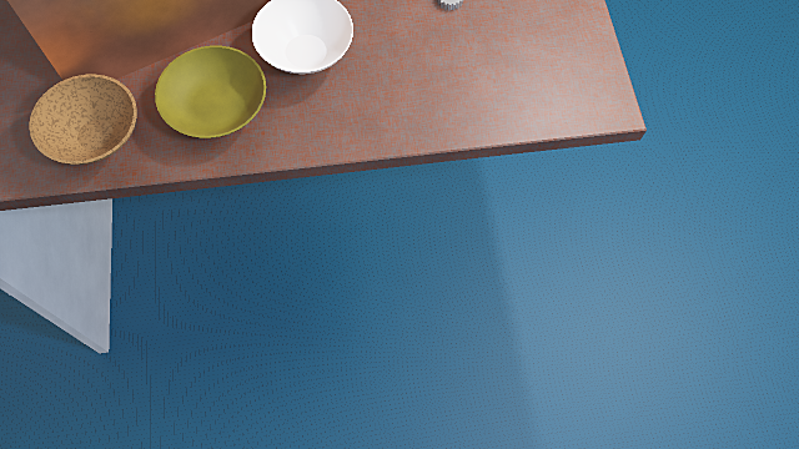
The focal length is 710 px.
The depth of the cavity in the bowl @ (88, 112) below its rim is 43 millimeters.
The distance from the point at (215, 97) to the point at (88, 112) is 169 millimeters.
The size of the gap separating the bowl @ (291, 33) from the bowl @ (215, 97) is 11 millimeters.
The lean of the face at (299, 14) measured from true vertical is 43 degrees.
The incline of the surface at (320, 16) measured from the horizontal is 47 degrees.
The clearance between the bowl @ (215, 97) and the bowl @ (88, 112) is 25 millimeters.
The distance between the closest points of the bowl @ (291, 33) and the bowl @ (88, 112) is 171 millimeters.
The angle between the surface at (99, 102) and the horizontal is 41 degrees.
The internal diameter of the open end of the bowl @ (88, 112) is 126 millimeters.
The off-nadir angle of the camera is 24 degrees.
